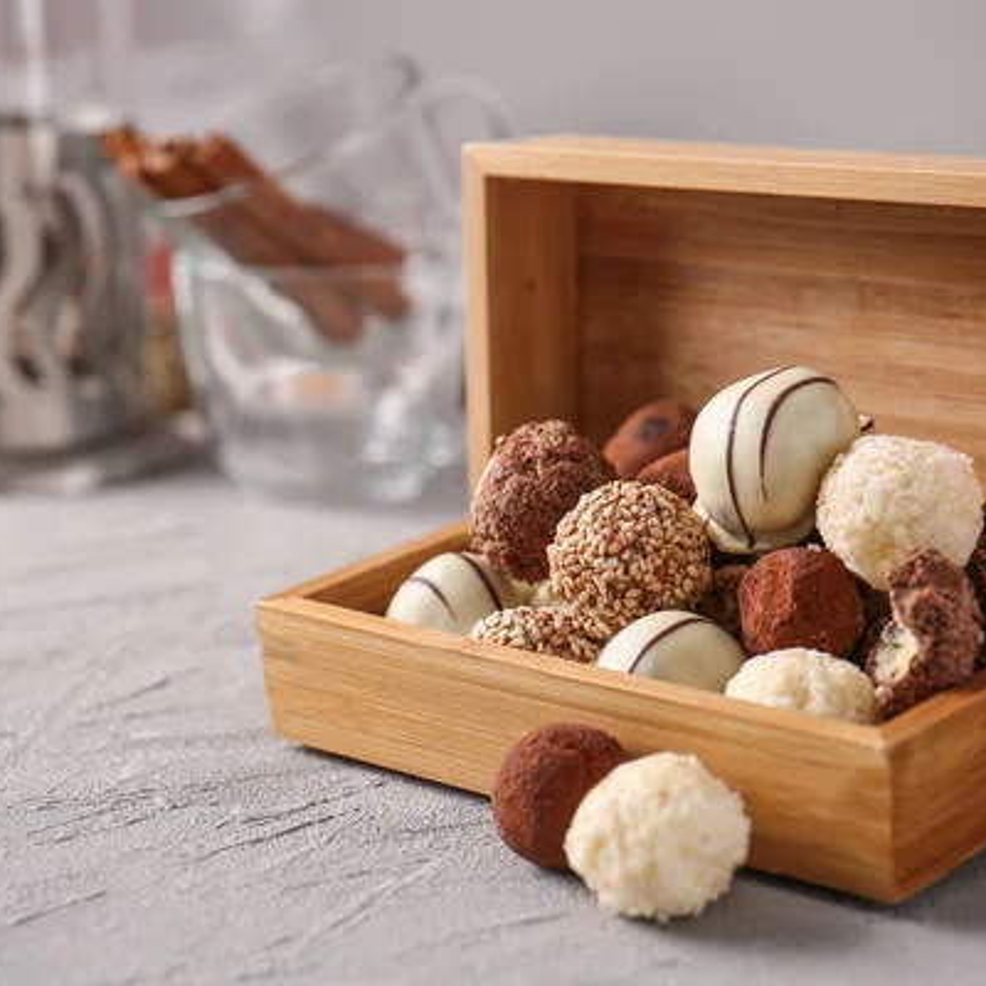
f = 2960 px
Actual length of the white chocolate truffle with dark stripes located at (767,457), please. Give it in millimetres. 34 millimetres.
The cinnamon stick located at (247,240) or the white chocolate truffle with dark stripes located at (767,457): which one is nearer the camera? The white chocolate truffle with dark stripes.
Planning a pinch grasp on the coconut-coated truffle located at (659,836): how wide is it (millimetres)? 28 millimetres.
How wide must the gripper open to fit around the cinnamon stick located at (247,240) (millimetres)? 10 millimetres.
The cocoa-dusted truffle located at (531,494) to the white chocolate truffle with dark stripes located at (767,457), how far (millimetres)? 46 millimetres.
How long is the cocoa-dusted truffle located at (531,494), measured along its longest visible side (millimetres)? 28 millimetres.
how far away is the cinnamon stick located at (247,240) from the wooden box located at (925,353)
Give it in millimetres. 214 millimetres.
